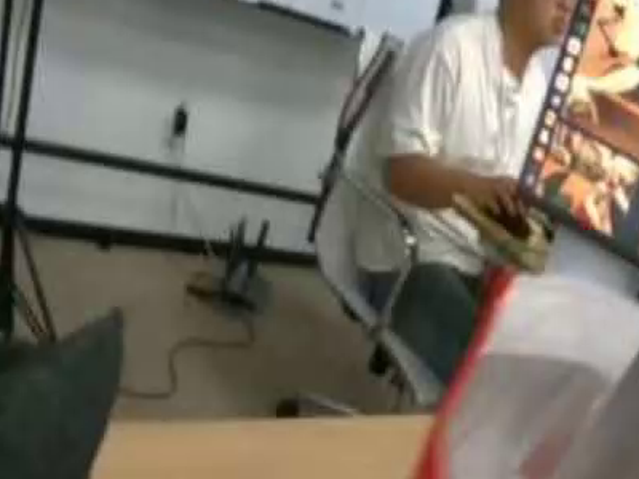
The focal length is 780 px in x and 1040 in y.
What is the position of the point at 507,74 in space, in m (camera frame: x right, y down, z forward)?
(0.517, -0.337, 2.100)

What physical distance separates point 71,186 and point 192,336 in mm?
645

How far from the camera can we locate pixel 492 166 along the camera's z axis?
6.868 feet

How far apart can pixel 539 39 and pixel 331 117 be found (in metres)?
1.39

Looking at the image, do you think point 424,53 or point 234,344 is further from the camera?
point 234,344

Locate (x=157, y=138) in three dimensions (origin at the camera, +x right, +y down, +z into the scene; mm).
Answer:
(-594, -283, 3019)

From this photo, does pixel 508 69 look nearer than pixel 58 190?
Yes

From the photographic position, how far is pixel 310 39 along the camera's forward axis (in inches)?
125.54

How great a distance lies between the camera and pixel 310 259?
3463mm

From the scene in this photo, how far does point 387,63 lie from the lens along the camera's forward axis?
7.126 ft

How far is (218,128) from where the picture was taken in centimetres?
311.9

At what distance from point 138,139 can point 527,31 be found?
153.7 cm

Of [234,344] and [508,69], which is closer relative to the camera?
[508,69]

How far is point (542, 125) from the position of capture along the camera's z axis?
1.45m

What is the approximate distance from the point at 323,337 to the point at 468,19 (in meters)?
1.26

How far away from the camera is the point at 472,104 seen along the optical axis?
6.663 feet

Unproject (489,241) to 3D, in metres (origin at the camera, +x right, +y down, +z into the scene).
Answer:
(0.382, 0.002, 1.692)

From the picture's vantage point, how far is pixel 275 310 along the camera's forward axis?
120.32 inches

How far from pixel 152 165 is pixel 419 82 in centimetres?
130.4

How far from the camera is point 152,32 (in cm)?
288.8

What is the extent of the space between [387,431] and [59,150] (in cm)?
225.1
